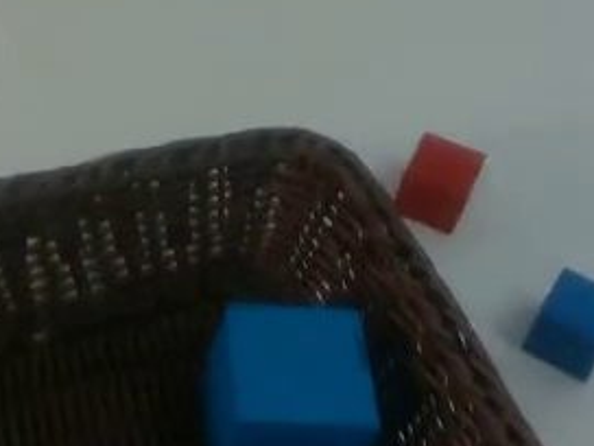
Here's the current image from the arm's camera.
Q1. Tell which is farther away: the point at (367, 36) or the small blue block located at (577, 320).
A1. the point at (367, 36)

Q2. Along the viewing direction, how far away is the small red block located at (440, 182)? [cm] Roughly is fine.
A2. approximately 58 cm

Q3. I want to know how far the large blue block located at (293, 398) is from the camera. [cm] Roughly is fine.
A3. approximately 44 cm

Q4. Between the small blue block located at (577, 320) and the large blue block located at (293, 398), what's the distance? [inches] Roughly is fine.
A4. approximately 6 in

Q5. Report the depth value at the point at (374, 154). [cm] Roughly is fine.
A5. approximately 63 cm

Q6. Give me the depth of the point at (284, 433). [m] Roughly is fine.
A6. approximately 0.44 m

